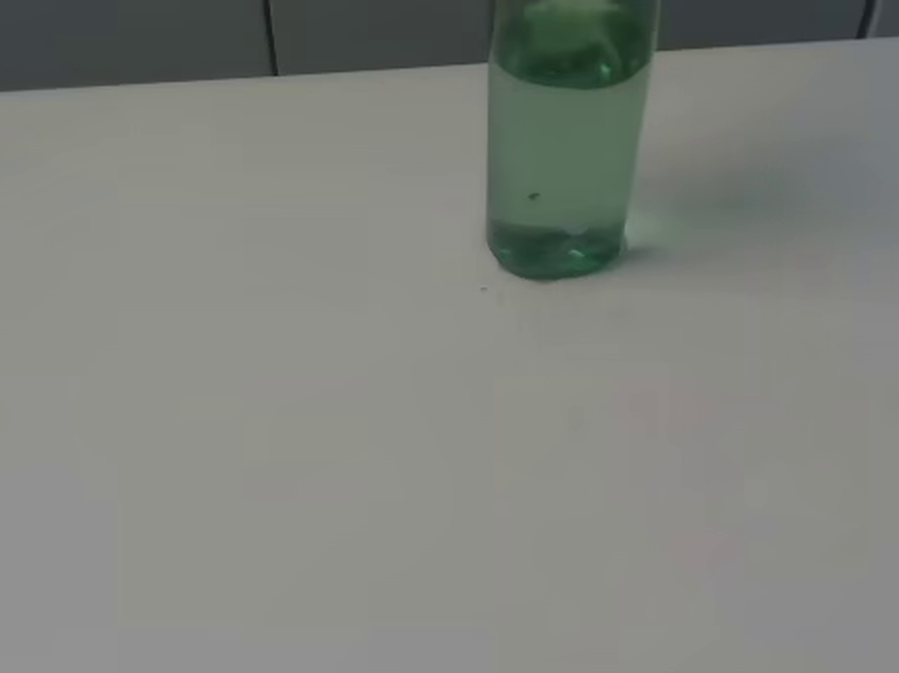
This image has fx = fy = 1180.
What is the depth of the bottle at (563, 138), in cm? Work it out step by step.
Actual span ≈ 6.1 cm
Opposite edges: (490, 137), (637, 140)
Apparent span = √((637 - 490)² + (140 - 137)²) = 147 px
Depth = focal length · actual span / apparent span = 1180 · 6.1 / 147 = 49.0 cm
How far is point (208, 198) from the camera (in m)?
0.585
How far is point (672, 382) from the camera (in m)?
0.503
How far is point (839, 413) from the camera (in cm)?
48.9
